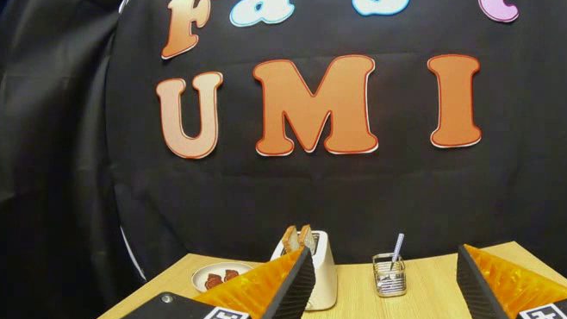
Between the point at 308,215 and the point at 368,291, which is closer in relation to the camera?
the point at 368,291

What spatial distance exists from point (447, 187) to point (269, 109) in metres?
0.560

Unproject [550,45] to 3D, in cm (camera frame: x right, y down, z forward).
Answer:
(80.9, -42.2, 52.0)

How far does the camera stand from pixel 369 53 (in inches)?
27.65

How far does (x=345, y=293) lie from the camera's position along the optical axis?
606mm

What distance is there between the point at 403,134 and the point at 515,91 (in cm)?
37.9

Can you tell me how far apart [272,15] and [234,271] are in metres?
0.871

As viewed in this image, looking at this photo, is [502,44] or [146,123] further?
[146,123]

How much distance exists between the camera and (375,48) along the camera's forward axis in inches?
27.41

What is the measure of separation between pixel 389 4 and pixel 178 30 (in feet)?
2.495

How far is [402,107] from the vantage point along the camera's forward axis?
2.245ft

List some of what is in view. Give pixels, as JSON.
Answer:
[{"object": "white toaster", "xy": [320, 276]}, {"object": "small wire holder", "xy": [389, 276]}]

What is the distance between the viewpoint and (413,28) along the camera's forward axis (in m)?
0.658

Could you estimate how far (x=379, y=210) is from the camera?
0.736 metres

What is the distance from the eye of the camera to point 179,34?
92.1 centimetres

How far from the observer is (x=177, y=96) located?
3.063 ft

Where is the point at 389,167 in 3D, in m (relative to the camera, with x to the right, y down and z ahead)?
(0.280, 0.027, 0.713)
